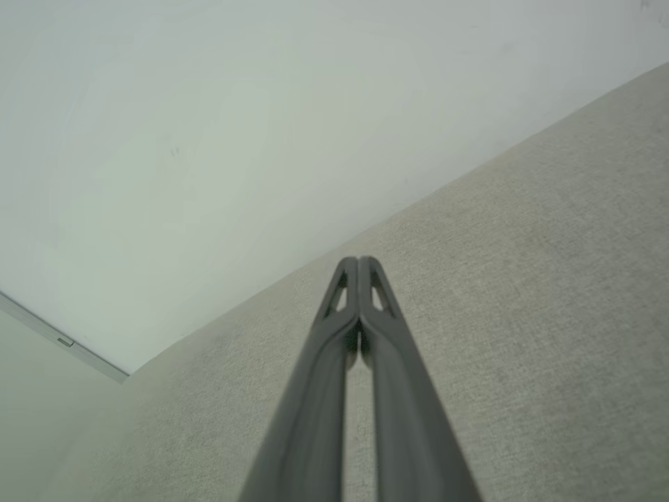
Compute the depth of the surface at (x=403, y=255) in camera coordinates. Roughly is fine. 36 centimeters
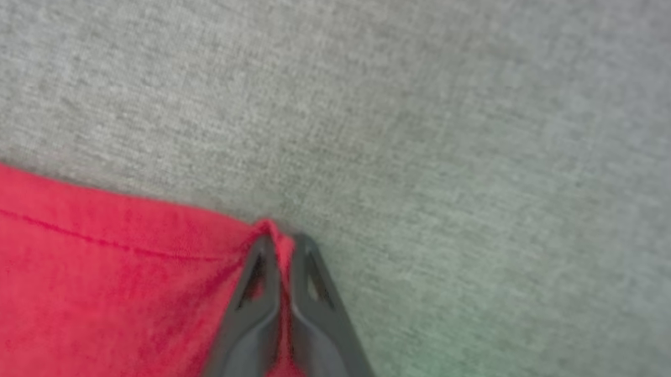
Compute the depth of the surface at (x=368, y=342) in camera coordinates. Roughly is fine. 10 centimeters
